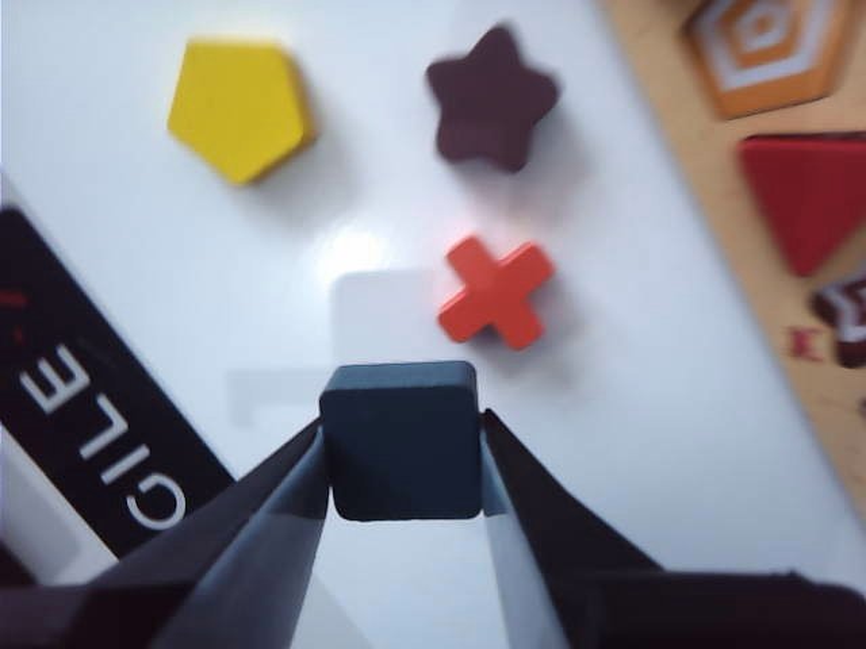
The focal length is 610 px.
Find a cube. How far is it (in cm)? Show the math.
Location: (403, 446)
Opposite edges: (398, 362), (403, 519)
Size in pixels = sqrt((403 - 398)^2 + (519 - 362)^2) = 157 px
Physical size: about 3.0 cm
Depth = focal length * physical size / size in pixels = 610 * 3.0 / 157 = 11.7 cm
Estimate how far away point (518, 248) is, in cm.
17.3
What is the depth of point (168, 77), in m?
0.16
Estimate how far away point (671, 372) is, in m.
0.18
